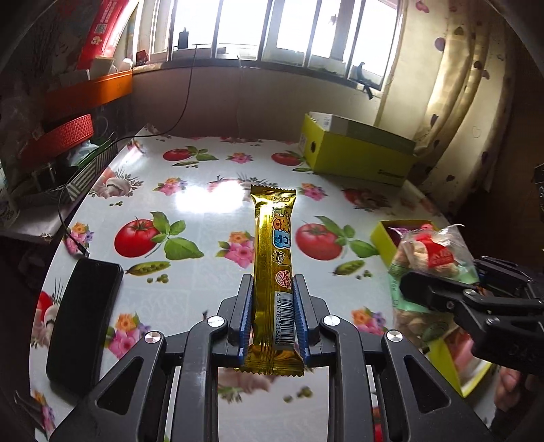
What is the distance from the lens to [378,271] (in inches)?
9.91

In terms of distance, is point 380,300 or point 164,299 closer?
point 164,299

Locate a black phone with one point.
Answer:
(81, 316)

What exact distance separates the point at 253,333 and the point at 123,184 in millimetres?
355

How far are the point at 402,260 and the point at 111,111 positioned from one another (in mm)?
693

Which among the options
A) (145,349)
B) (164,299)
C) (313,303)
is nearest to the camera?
(145,349)

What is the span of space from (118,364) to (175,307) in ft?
0.468

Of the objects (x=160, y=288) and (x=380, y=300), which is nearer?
(x=160, y=288)

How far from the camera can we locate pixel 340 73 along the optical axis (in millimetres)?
512

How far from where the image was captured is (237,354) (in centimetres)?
6.6

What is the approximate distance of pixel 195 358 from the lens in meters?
0.057

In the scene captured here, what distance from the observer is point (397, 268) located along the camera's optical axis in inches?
4.62

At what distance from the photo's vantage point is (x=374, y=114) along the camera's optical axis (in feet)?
1.883

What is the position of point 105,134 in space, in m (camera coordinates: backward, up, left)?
(-0.398, 0.260, 0.454)

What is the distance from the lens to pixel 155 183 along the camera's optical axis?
321 mm

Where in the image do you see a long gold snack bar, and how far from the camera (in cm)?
(274, 258), 11.5 cm

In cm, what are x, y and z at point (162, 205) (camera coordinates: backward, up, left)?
(-28.1, 3.4, 16.2)

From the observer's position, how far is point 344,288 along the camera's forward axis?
0.226 metres

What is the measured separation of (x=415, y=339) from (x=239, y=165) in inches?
15.51

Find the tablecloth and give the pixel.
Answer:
[204,204]
